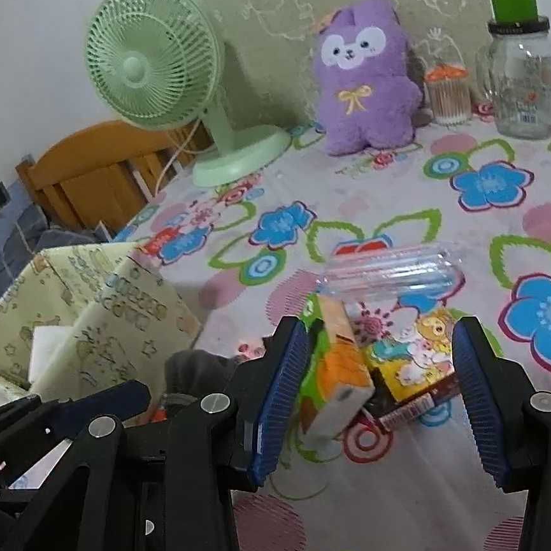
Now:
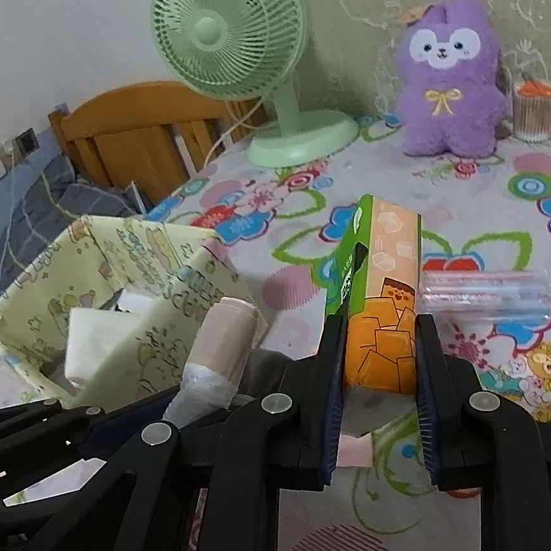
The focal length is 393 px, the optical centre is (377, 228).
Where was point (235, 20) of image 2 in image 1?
[156, 56]
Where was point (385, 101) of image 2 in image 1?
[313, 108]
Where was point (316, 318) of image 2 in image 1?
[242, 314]
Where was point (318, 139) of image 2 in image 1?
[251, 154]
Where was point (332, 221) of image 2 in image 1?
[260, 227]
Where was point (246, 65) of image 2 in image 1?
[172, 95]
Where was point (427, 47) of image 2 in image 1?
[336, 51]
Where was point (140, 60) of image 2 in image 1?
[91, 104]
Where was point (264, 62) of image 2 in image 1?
[187, 90]
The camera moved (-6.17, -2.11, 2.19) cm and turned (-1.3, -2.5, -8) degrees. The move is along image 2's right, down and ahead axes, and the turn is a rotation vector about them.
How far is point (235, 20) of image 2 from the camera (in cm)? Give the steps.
Match in image 1: (156, 56)
Lens distortion: too large to triangulate
Depth ≈ 37.0 cm
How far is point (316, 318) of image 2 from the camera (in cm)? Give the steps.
Match in image 1: (242, 314)
Lens distortion: too large to triangulate
Depth ≈ 29.6 cm
